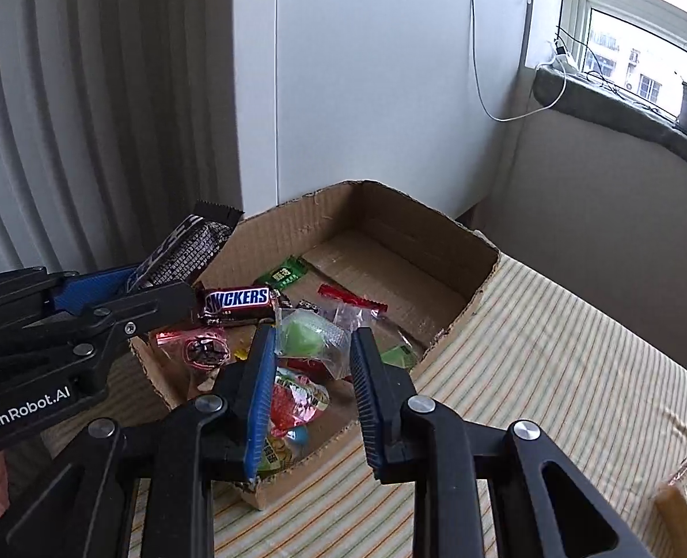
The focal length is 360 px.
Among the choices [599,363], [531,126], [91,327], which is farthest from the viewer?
[531,126]

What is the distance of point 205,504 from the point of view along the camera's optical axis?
52mm

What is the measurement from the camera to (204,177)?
29.4cm

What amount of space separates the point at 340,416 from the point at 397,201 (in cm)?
20.1

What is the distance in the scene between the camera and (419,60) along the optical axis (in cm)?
34.1

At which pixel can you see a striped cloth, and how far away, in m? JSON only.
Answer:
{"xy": [567, 372], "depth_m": 0.256}

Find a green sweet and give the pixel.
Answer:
[305, 341]

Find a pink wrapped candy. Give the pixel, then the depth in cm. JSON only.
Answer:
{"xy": [198, 348], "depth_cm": 21.3}

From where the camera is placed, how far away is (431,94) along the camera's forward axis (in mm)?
393

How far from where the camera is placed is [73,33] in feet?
0.584

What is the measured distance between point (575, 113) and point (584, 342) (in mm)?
518

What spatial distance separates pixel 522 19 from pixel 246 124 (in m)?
0.640

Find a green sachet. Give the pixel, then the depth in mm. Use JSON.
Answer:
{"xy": [282, 276], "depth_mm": 307}

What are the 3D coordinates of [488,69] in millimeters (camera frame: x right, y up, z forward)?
(247, 333, 472)

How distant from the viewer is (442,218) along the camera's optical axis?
30.0cm

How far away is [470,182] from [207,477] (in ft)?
2.232

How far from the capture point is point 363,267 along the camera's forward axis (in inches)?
13.07

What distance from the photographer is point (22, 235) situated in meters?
0.240

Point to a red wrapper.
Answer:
[351,299]

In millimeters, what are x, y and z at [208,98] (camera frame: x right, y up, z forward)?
(-100, 136, 228)

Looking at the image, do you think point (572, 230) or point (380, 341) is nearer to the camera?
point (380, 341)

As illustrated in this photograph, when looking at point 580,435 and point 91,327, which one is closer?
point 91,327
